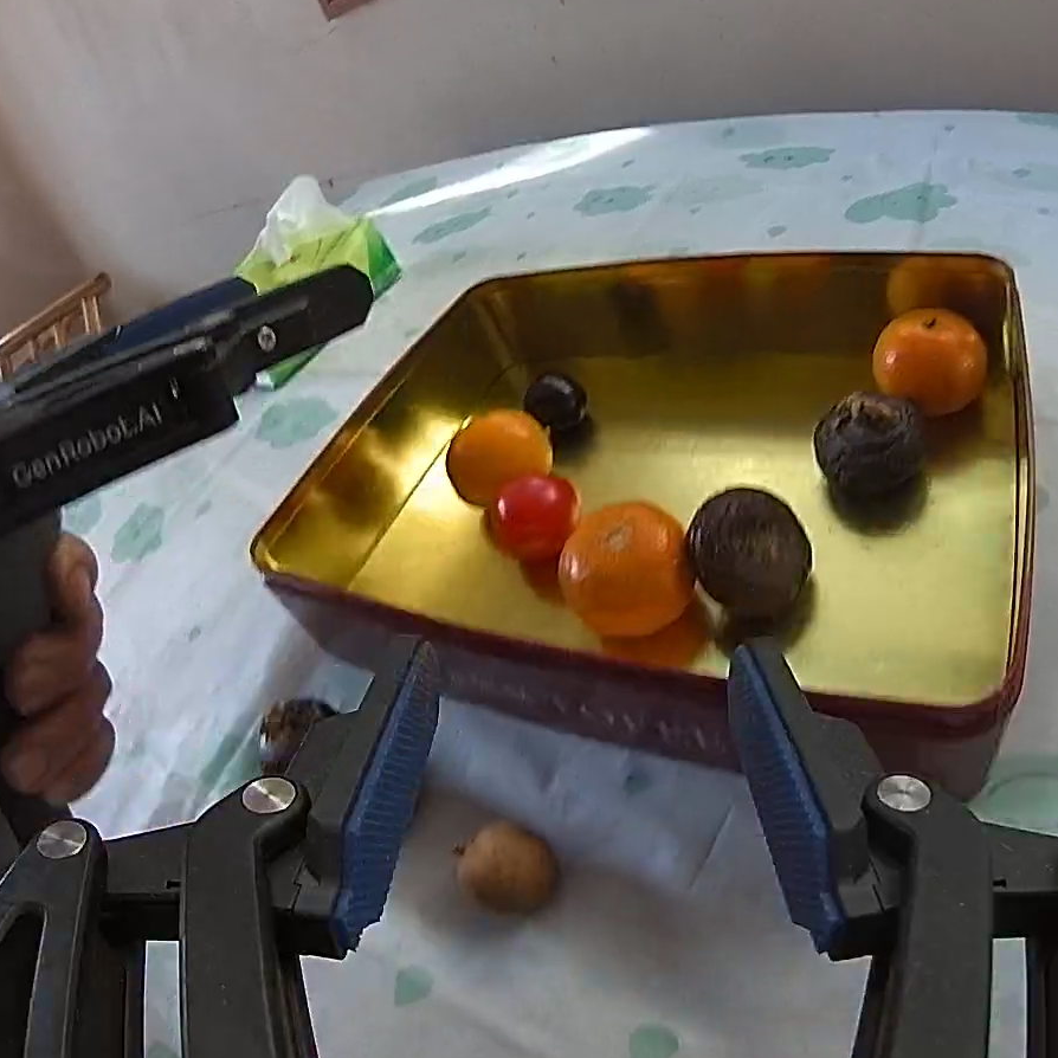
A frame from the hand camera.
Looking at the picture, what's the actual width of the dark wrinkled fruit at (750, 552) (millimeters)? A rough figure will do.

38

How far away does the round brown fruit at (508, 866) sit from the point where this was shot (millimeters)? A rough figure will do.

155

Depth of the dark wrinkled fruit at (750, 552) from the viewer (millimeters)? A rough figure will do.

197

